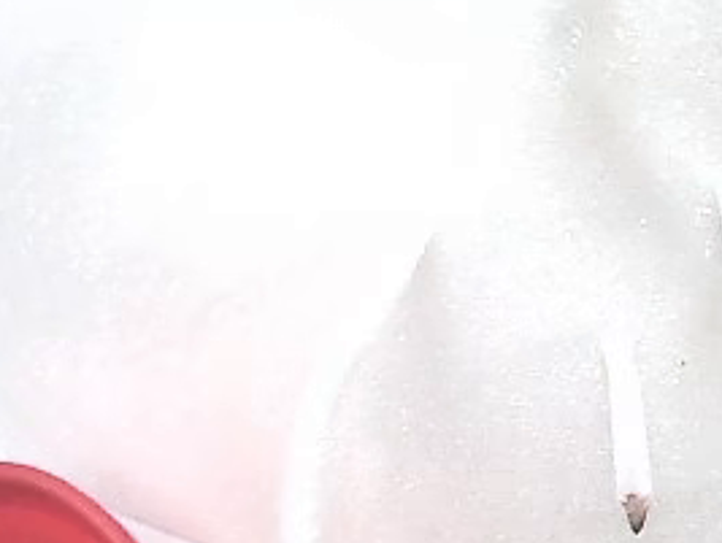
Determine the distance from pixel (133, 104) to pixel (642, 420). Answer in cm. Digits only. 8.4
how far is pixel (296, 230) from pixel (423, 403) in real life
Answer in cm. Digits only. 3.0
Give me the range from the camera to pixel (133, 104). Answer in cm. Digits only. 14.1
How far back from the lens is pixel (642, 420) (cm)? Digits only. 12.5
